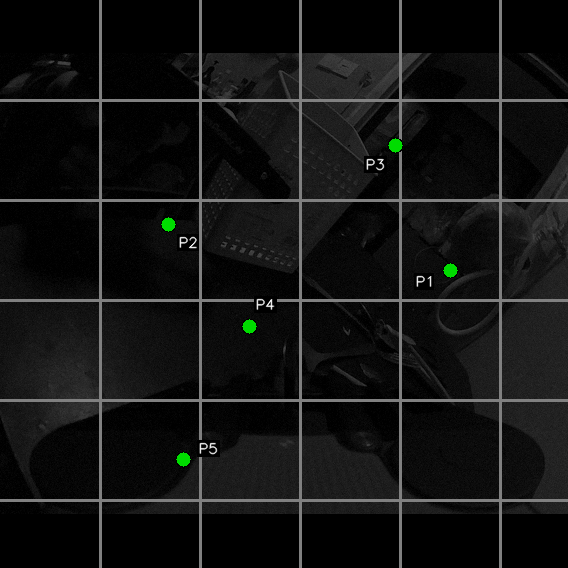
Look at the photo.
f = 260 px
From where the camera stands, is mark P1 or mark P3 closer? Mark P1.
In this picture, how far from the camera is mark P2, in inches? 8.6in.
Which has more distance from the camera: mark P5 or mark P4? Mark P4.
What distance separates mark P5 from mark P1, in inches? 49.8in.
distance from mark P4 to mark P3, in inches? 69.1in.
